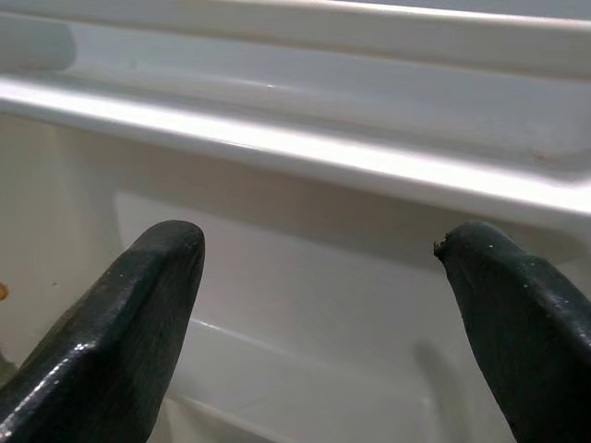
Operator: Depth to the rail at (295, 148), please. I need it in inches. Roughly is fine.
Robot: 5 in
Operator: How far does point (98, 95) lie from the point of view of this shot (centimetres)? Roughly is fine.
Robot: 17 cm
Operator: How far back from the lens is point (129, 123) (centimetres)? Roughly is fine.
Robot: 15 cm
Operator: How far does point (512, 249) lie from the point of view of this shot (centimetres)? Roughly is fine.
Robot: 8 cm
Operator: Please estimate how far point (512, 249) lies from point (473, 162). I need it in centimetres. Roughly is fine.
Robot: 5 cm
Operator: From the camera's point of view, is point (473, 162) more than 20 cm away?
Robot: No
